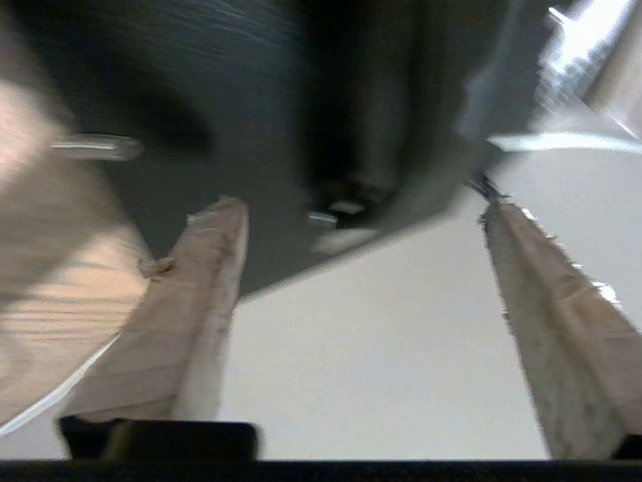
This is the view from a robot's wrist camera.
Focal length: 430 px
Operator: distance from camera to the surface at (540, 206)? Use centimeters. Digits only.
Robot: 48.9
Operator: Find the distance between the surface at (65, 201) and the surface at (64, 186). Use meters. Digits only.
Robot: 0.017
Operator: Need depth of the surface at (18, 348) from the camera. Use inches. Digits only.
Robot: 17.6
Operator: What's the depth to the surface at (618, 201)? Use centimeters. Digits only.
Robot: 46.2
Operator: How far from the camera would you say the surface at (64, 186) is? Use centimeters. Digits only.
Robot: 31.0
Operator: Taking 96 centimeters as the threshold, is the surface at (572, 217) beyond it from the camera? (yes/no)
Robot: No.
